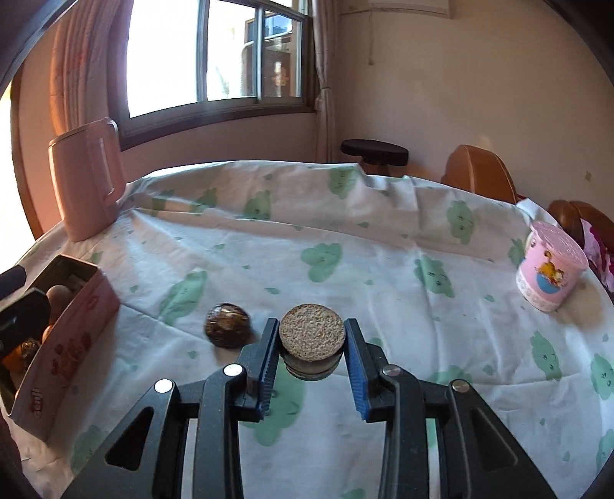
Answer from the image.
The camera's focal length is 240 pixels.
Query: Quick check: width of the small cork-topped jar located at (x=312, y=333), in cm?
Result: 2.8
